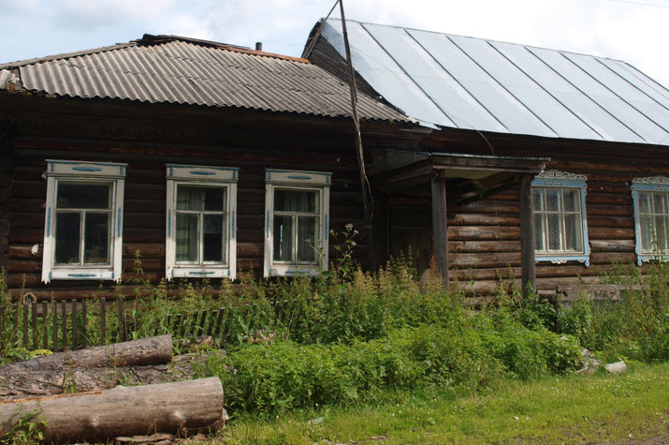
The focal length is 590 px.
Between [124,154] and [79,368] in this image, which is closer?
[79,368]

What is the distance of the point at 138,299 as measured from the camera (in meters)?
8.40

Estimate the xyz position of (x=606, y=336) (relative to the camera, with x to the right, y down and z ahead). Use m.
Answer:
(3.91, 1.64, 8.52)

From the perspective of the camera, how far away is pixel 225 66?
11456 millimetres

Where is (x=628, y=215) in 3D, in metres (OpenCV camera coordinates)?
(6.46, -0.14, 13.05)

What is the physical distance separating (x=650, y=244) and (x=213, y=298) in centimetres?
978

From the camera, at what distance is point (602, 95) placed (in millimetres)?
14782

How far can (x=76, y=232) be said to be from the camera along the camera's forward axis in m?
8.70

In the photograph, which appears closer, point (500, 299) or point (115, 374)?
point (115, 374)

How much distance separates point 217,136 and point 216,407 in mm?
5479

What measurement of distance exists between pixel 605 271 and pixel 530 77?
5.11 meters

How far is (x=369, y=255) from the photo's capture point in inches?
389

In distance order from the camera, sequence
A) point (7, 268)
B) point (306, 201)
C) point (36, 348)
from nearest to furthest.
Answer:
point (36, 348) → point (7, 268) → point (306, 201)

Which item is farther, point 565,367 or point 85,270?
point 85,270

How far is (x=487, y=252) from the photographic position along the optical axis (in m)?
11.7

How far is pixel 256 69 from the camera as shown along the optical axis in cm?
1174

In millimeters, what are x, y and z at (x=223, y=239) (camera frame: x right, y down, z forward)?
(-1787, 270, 9512)

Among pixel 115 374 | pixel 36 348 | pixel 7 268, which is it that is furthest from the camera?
pixel 7 268

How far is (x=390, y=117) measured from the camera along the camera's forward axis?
9959mm

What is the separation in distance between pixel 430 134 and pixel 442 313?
13.9 feet

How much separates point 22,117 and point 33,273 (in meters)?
2.22

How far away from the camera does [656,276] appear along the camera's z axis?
9.24 meters

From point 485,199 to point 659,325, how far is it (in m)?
4.29
